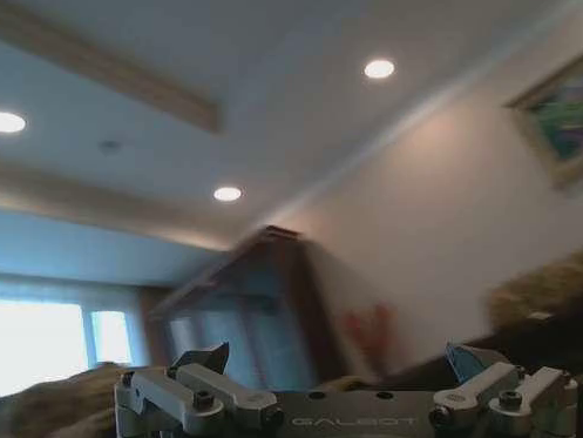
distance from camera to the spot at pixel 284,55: 288.1 centimetres
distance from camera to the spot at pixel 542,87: 285.3 centimetres
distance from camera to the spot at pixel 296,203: 403.3 centimetres
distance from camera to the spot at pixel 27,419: 147.2 centimetres
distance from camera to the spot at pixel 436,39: 306.1 centimetres
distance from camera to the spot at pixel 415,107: 344.6 centimetres
